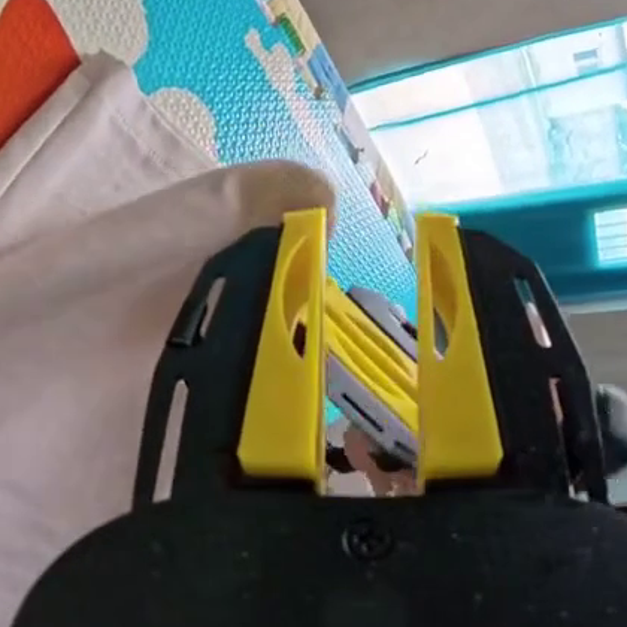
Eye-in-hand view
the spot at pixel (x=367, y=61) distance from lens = 45 in.
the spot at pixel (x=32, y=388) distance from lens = 7 in.
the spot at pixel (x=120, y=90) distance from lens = 8 in.
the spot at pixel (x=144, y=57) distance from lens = 8 in.
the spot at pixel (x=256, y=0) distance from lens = 11 in.
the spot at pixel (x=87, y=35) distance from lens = 7 in.
